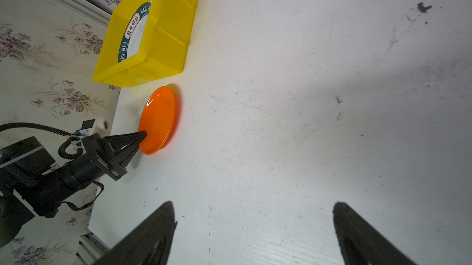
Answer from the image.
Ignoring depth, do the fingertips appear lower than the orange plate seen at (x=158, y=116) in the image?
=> yes
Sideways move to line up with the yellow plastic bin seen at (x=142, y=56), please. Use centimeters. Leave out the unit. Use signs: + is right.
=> -20.6
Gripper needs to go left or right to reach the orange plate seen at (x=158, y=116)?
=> left
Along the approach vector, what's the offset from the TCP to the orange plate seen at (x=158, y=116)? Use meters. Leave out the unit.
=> 0.315
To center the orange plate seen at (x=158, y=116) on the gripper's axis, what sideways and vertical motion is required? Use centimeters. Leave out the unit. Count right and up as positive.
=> (-22.4, -11.4)
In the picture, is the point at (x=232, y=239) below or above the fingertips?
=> below
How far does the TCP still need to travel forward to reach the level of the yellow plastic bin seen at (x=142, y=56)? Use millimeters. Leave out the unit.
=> 284
